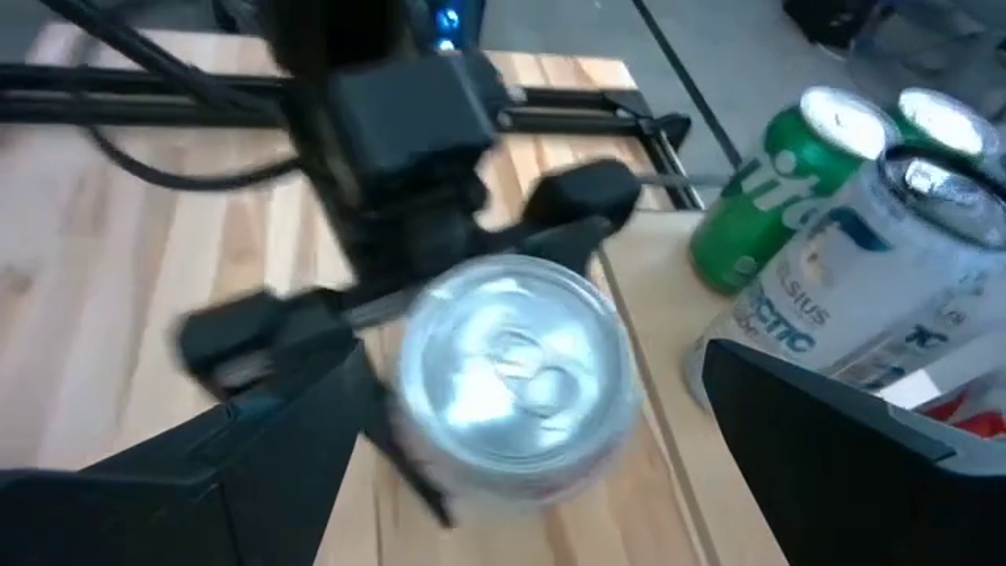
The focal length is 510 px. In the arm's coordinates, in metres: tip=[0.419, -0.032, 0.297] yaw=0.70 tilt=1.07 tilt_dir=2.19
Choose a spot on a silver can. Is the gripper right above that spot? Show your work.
Silver can: pixel (519, 393)
Where the gripper would land: (534, 399)
Error right in the image ≈ -0.003 m
Error up in the image ≈ 0.001 m
Image right, in the arm's axes = (cos(yaw), sin(yaw)) = (cos(0.70), sin(0.70)) = (0.765, 0.644)
Image up, in the arm's axes = (-sin(yaw), cos(yaw)) = (-0.644, 0.765)
Move = error right · image right + error up · image up = -0.003 · (0.765, 0.644) + 0.001 · (-0.644, 0.765) = (-0.003, -0.001) m
Target = tip + move = (0.419, -0.032) + (-0.003, -0.001) = (0.416, -0.033) m
Length of the move = √((-0.003)² + (-0.001)²) = 0.003 m
Lined up (within 0.02 m)? 0.003 < 0.02, so yes
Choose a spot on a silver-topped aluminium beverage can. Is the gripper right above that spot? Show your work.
Silver-topped aluminium beverage can: pixel (906, 235)
Where the gripper would land: (534, 399)
Error right in the image ≈ 0.128 m
Error up in the image ≈ 0.063 m
Image right, in the arm's axes = (cos(yaw), sin(yaw)) = (cos(0.70), sin(0.70)) = (0.765, 0.644)
Image up, in the arm's axes = (-sin(yaw), cos(yaw)) = (-0.644, 0.765)
Move = error right · image right + error up · image up = 0.128 · (0.765, 0.644) + 0.063 · (-0.644, 0.765) = (0.057, 0.131) m
Target = tip + move = (0.419, -0.032) + (0.057, 0.131) = (0.476, 0.099) m
Length of the move = √(0.057² + 0.131²) = 0.143 m
Lined up (within 0.02 m)? 0.143 ≥ 0.02, so no
